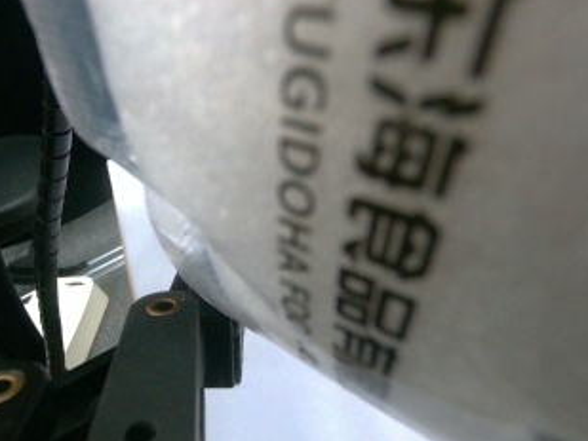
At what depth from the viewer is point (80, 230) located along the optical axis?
1290 mm

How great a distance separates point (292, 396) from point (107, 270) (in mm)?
1108

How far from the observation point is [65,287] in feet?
3.55

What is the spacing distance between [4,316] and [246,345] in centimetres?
18.1

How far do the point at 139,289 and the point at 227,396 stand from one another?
0.10 meters

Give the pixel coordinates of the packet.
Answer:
(440, 183)

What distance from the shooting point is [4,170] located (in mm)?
234

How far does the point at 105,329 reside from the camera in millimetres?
1046

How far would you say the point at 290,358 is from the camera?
0.21m

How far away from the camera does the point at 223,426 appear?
0.20m

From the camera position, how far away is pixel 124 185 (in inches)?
13.45

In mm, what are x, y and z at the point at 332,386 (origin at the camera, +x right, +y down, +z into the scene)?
(18, 78, 196)

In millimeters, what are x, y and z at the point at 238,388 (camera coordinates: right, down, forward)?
(-28, 85, 207)

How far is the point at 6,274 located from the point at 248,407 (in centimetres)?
18.4

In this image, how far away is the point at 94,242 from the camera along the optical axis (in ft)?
4.09
